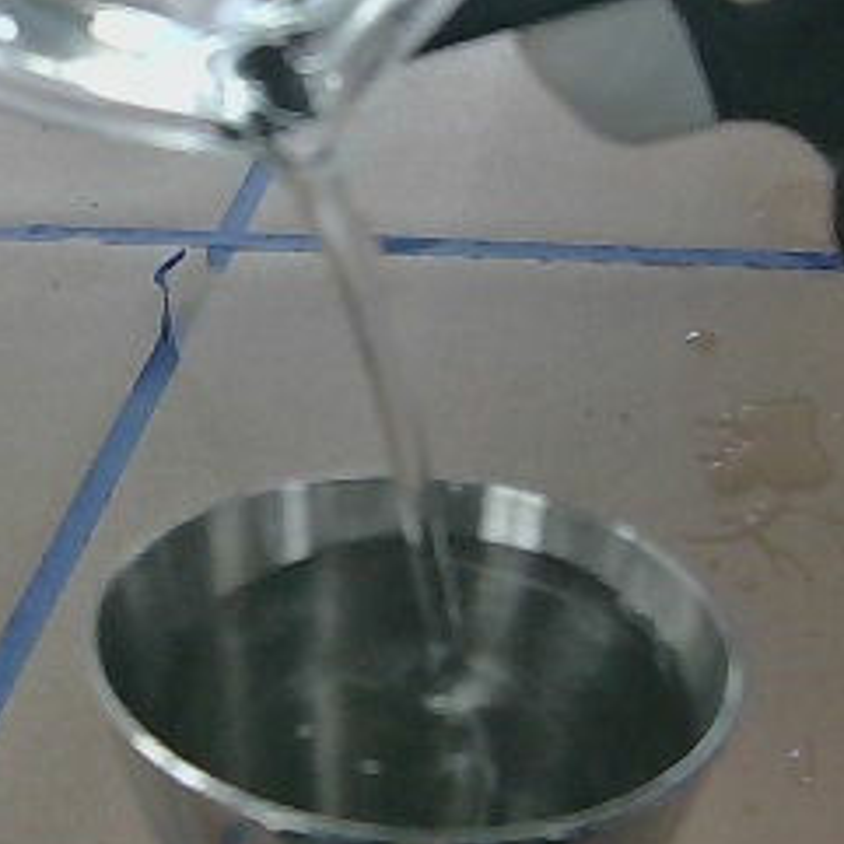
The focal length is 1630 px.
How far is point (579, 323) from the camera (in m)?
0.51
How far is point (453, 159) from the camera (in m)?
0.60
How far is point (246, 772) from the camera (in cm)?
13.4
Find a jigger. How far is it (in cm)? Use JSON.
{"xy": [260, 670], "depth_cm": 13.7}
